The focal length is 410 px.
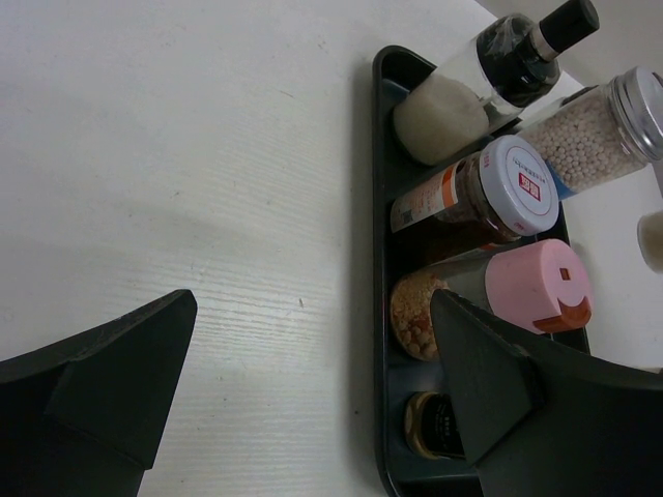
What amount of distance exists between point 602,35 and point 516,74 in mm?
451

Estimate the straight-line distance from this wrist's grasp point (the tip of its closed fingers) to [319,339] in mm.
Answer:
98

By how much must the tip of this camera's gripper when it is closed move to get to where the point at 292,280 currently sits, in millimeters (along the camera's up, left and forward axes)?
(1, 14, 94)

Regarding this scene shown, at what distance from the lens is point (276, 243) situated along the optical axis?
244 millimetres

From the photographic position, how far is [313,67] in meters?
0.305

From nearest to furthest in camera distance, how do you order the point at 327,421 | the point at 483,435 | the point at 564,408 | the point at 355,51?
the point at 564,408
the point at 483,435
the point at 327,421
the point at 355,51

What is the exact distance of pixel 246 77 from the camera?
0.880 feet

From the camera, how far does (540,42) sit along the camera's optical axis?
0.817ft

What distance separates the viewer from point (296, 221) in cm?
25.7

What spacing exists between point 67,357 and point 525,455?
9.6 centimetres

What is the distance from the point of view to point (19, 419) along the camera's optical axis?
2.69 inches

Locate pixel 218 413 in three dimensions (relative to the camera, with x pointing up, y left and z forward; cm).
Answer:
(-7.9, 5.2, 19.9)

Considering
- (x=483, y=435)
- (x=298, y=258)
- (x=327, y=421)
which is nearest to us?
(x=483, y=435)

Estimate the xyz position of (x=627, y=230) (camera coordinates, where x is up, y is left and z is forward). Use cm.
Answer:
(3.3, -41.3, 54.3)

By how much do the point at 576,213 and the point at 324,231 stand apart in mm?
366

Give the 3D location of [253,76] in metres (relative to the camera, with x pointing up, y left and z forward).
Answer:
(0.121, 0.048, 0.272)

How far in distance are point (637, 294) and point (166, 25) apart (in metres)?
0.587

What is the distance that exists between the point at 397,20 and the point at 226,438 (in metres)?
0.388

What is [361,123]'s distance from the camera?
1.035 ft

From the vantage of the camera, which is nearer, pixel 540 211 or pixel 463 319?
pixel 463 319

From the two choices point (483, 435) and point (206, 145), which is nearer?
point (483, 435)

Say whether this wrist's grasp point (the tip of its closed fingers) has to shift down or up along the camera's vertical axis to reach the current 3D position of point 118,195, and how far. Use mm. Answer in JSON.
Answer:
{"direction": "up", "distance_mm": 47}

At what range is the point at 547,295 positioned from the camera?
0.190 meters

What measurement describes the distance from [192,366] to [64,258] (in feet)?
0.253

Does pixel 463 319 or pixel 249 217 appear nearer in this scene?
pixel 463 319

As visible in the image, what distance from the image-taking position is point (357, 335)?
0.257 meters

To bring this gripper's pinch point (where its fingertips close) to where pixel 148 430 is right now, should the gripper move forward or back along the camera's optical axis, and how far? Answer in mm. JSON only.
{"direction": "back", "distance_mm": 35}
